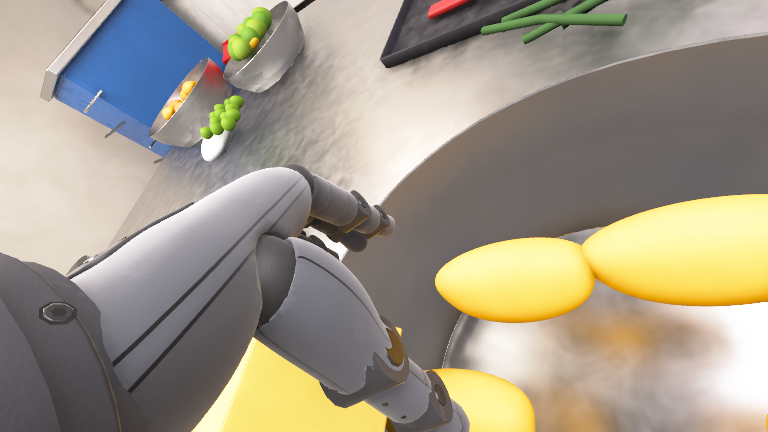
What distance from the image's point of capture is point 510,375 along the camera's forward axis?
37.9cm

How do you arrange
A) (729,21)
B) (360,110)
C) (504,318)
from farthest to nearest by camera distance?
(360,110)
(729,21)
(504,318)

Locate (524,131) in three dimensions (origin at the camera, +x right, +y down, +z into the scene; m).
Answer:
(0.145, -0.087, 0.334)

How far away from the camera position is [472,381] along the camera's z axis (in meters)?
0.24

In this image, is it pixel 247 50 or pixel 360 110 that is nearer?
pixel 360 110

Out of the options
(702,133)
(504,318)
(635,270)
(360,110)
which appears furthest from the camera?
(360,110)

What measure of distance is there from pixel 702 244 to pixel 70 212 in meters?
3.65

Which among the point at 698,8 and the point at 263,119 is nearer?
the point at 698,8

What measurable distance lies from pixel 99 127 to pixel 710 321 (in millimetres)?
3756

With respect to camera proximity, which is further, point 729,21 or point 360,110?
point 360,110

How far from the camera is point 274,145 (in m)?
1.14

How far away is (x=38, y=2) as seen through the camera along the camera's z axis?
2472 mm

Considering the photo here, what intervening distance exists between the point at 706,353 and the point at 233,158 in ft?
4.69

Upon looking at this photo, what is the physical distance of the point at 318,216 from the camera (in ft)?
0.50

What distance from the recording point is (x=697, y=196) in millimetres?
319

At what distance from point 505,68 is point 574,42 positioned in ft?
0.38

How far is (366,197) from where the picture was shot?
2.292 ft

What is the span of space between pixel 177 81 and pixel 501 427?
2.58m

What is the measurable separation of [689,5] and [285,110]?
1118mm

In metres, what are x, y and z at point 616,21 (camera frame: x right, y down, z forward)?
(0.346, -0.290, 0.481)

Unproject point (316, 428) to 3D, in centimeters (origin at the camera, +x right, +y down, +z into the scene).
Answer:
(-4.7, 14.8, 22.5)

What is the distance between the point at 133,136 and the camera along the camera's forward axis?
226.9 centimetres

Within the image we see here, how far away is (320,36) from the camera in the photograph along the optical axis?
54.21 inches
